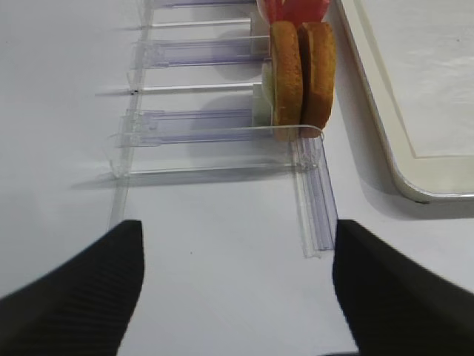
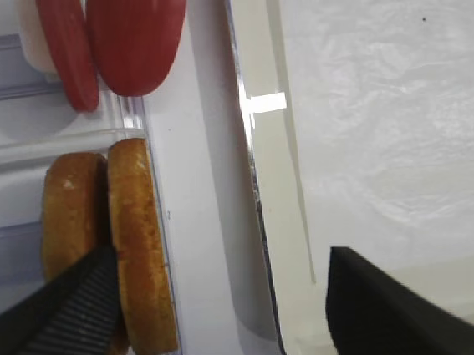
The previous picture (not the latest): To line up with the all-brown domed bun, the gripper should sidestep right.
